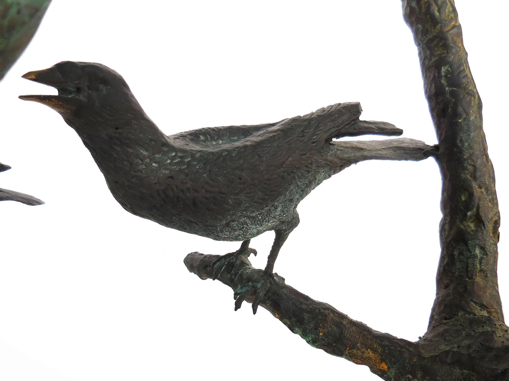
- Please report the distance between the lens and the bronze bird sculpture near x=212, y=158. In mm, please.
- About 483mm.
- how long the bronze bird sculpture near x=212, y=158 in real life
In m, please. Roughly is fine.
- About 0.27m.
